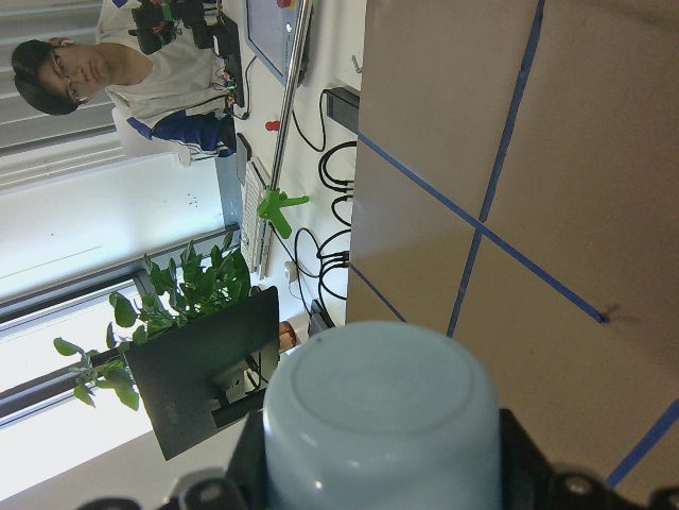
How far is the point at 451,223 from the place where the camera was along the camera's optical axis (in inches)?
22.75

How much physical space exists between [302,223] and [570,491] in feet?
3.466

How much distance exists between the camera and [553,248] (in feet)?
1.521

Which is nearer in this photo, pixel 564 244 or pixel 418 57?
pixel 564 244

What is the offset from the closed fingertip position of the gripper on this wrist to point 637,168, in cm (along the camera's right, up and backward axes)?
(21.1, 12.3, -21.1)

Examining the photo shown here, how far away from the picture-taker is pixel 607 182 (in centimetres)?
39.5

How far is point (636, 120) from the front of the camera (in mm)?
359

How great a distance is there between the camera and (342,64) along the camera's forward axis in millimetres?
789

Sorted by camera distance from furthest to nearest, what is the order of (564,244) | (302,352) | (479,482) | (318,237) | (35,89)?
(35,89) → (318,237) → (564,244) → (302,352) → (479,482)

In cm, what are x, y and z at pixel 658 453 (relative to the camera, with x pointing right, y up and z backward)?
(28.4, -17.7, -43.9)

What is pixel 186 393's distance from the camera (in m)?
1.055

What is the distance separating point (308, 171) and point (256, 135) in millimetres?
252

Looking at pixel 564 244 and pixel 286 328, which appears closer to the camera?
pixel 564 244

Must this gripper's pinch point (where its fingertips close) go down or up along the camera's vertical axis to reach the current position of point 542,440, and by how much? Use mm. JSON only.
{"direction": "down", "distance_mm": 156}

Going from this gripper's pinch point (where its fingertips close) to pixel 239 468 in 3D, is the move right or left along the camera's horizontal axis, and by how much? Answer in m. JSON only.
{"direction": "left", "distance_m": 0.037}

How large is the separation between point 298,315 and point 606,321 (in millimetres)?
994

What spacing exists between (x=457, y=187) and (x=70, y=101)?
3.830ft

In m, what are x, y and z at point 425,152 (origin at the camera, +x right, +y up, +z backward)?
(0.098, 0.119, -0.575)

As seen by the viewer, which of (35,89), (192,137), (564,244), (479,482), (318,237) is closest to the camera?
(479,482)

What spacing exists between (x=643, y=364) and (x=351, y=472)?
414mm

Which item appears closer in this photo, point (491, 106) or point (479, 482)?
point (479, 482)

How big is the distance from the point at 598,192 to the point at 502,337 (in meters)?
0.220

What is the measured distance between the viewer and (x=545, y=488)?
111 mm

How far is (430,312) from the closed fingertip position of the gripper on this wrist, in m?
0.532

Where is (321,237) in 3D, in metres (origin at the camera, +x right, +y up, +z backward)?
(-0.043, 0.038, -1.078)

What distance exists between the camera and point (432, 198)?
0.593 metres

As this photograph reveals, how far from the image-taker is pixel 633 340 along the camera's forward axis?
42.2 centimetres
